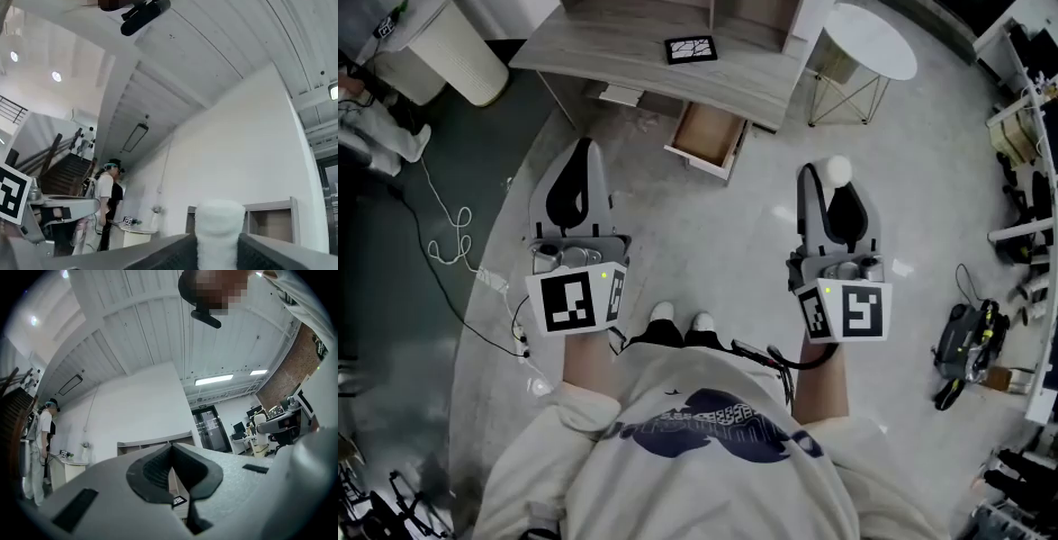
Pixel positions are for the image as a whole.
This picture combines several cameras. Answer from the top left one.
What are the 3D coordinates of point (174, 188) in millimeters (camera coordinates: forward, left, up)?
(1749, -45, -704)

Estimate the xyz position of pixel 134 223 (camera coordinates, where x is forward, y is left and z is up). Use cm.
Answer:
(171.1, 54.9, -116.4)

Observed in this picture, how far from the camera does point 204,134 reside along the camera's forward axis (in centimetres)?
173.7

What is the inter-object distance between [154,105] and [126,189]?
3.222 meters

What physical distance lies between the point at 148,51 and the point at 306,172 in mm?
1957

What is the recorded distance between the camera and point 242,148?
1054 millimetres

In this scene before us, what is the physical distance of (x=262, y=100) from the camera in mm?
1120

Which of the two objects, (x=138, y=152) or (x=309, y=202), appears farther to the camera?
(x=138, y=152)

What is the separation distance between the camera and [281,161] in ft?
2.241

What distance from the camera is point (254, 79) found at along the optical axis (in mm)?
1404

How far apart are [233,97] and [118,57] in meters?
1.478

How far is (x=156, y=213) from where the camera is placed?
167.2 cm

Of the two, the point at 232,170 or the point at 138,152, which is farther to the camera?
the point at 138,152

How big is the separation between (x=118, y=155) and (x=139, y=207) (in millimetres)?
2109

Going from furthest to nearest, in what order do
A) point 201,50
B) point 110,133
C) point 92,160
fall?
point 92,160 → point 110,133 → point 201,50

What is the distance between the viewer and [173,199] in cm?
166.1

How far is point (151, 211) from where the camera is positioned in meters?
2.084
